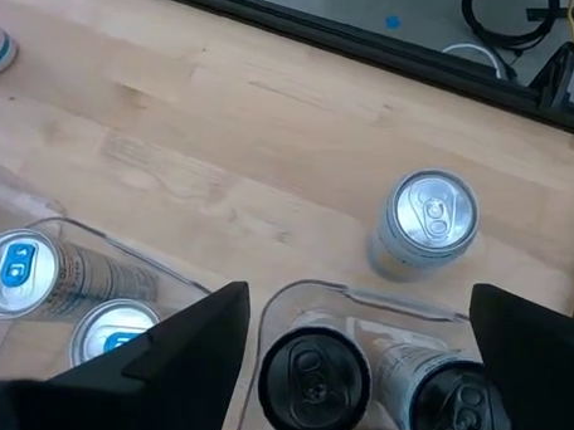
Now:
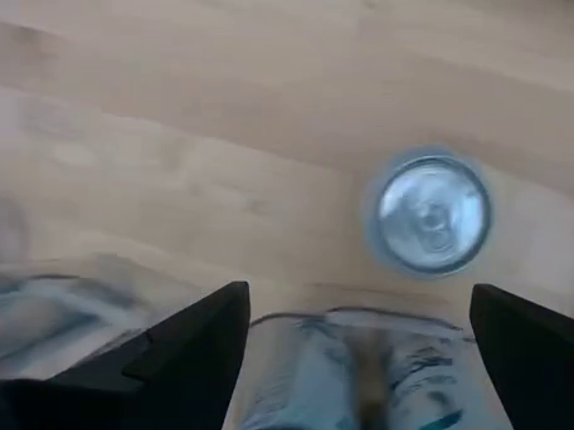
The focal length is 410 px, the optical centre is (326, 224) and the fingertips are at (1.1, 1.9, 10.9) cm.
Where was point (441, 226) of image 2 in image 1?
[440, 216]
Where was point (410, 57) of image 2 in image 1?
[413, 144]
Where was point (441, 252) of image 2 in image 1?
[441, 235]
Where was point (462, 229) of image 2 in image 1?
[456, 218]
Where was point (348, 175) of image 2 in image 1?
[357, 222]
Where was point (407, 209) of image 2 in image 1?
[415, 203]
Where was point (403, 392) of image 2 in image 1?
[402, 368]
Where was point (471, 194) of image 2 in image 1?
[463, 196]
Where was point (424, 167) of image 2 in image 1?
[425, 178]
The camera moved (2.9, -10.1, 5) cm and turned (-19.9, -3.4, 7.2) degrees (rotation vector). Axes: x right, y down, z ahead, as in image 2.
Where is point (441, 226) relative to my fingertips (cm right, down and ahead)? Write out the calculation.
Same point in image 1: (440, 216)
Lens distortion: small
With the camera's turn undone = (440, 216) rotated by (19.9, 3.4, -7.2) degrees = (465, 47)
Shift in y = 47 − 226 = -179 px
Pixels from centre = 47 − 224 = -177 px
Depth = (focal length × move down − pixels from centre × move ahead) ÷ shift = (410 × (-10.1) − (-177) × 5) ÷ (-179) = (-4141 − (-885)) ÷ (-179) = -3256 ÷ (-179) = 18.2 cm
Right of the camera = (x − centre x) × depth ÷ focal length = (441 − 326) × 18.2 ÷ 410 = 5.1 cm
Down from the camera = (y − centre y) × depth ÷ focal length = (226 − 224) × 18.2 ÷ 410 = 0.1 cm
From the fingertips = (right, down, depth) − fingertips = (5.1, 0.1, 18.2) − (1.1, 1.9, 10.9) = (4.0, -1.8, 7.3) cm
Between the fingers? no
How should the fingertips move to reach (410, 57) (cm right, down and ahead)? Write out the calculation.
Same point in image 1: (413, 144)
Lens distortion: small
With the camera's turn undone = (413, 144) rotated by (19.9, 3.4, -7.2) degrees = (432, -39)
Shift in y = -39 − 57 = -96 px
Pixels from centre = -39 − 224 = -263 px
Depth = (focal length × move down − pixels from centre × move ahead) ÷ shift = (410 × (-10.1) − (-263) × 5) ÷ (-96) = (-4141 − (-1315)) ÷ (-96) = -2826 ÷ (-96) = 29.4 cm
Right of the camera = (x − centre x) × depth ÷ focal length = (410 − 326) × 29.4 ÷ 410 = 6.0 cm
Down from the camera = (y − centre y) × depth ÷ focal length = (57 − 224) × 29.4 ÷ 410 = -12.0 cm
From the fingertips = (right, down, depth) − fingertips = (6.0, -12.0, 29.4) − (1.1, 1.9, 10.9) = (4.9, -13.9, 18.5) cm
Between the fingers? no
